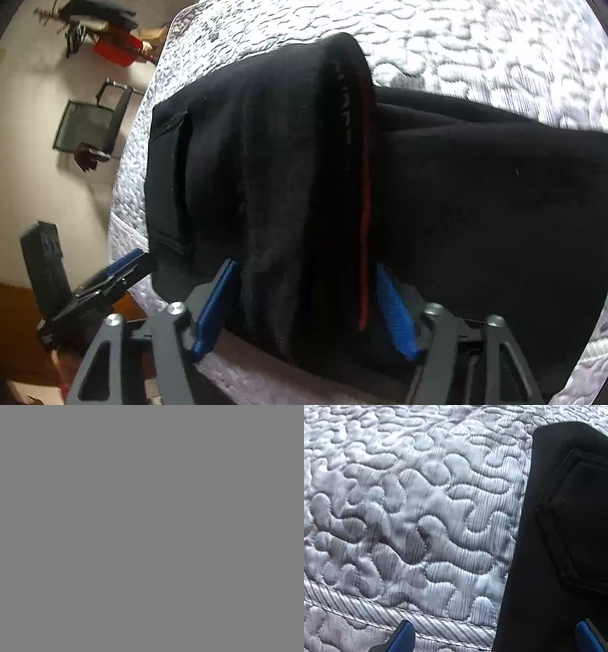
Q1. Which sits further from the lens, the spot at pixel column 412, row 485 or the spot at pixel column 465, row 575?
A1. The spot at pixel column 412, row 485.

Q2. Estimate how far from the lens the quilted bed at column 378, row 501 is. Measure in inches.
A2. Around 6.6 inches.

Q3. how far away is the spot at pixel column 412, row 485 from the quilted bed at column 378, row 501
Measure in inches.
A3. approx 1.1 inches

Q4. How far do you reckon the spot at pixel column 465, row 575 is from the spot at pixel column 446, row 506? Measure in inches.
A4. It's about 2.1 inches.

Q5. please estimate depth for the spot at pixel column 312, row 553
Measure in inches.
A5. Roughly 5.9 inches.

Q6. Compute the norm of the vector from the spot at pixel column 312, row 553 to the spot at pixel column 485, row 485. Measure in inches.
A6. approx 5.9 inches

